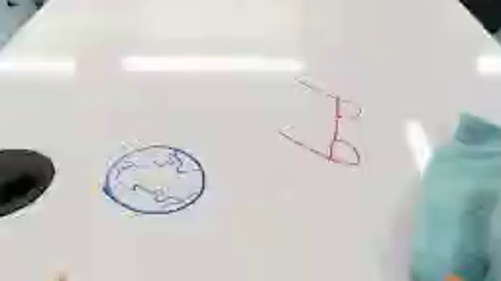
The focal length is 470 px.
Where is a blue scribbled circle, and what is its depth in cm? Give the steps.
Pixel: (156, 179)
Opposite edges: (105, 179), (205, 179)
Size in the image = 205 − 105 = 100 px
Real size ≈ 8.0 cm
Distance = focal length × real size ÷ size in the image = 470 × 8.0 ÷ 100 = 37.6 cm
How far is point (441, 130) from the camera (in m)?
0.430
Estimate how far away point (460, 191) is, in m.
0.339
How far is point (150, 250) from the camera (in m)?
0.317
